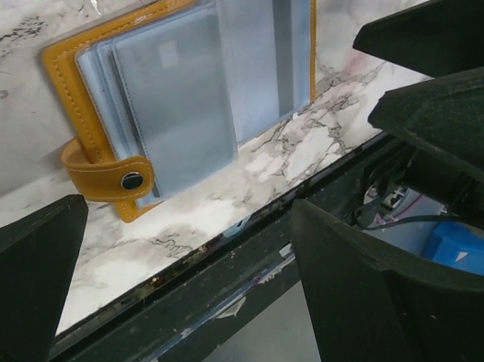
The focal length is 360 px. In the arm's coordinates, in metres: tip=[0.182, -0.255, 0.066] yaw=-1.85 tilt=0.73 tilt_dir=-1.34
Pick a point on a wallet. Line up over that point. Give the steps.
Wallet: pixel (173, 83)
Spot straight below the gripper: (159, 188)
Error right in the picture ~ 0.024 m
Error up in the picture ~ 0.038 m
Picture right, in the arm's axes = (cos(yaw), sin(yaw)) = (cos(-1.85), sin(-1.85)) = (-0.276, -0.961)
Picture up, in the arm's axes = (-sin(yaw), cos(yaw)) = (0.961, -0.276)
Move = error right * picture right + error up * picture up = 0.024 * (-0.276, -0.961) + 0.038 * (0.961, -0.276) = (0.030, -0.034) m
Target = tip + move = (0.182, -0.255) + (0.030, -0.034) = (0.212, -0.289) m
Distance to move = sqrt(0.030**2 + (-0.034)**2) = 0.045 m
Lined up before moving (within 0.02 m)? 0.045 >= 0.02, so no
